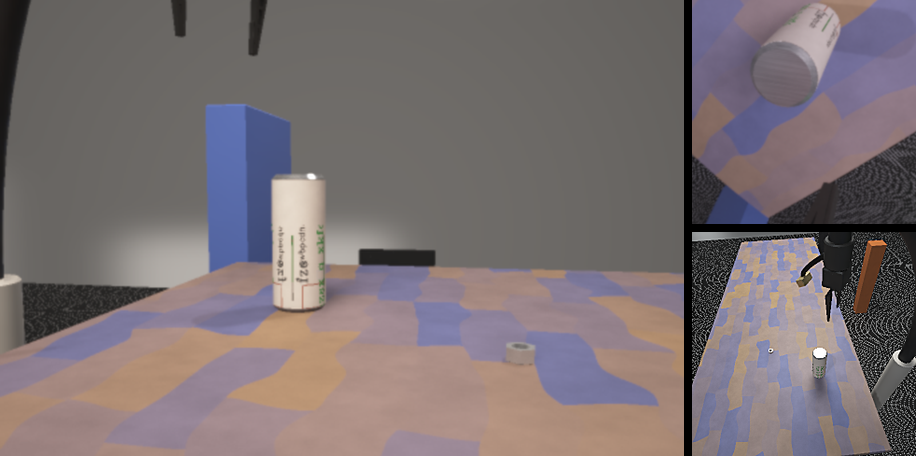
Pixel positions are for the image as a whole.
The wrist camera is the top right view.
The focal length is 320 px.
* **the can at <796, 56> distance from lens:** 223 millimetres
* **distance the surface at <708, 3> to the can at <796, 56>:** 198 millimetres
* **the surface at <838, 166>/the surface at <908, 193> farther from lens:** the surface at <908, 193>
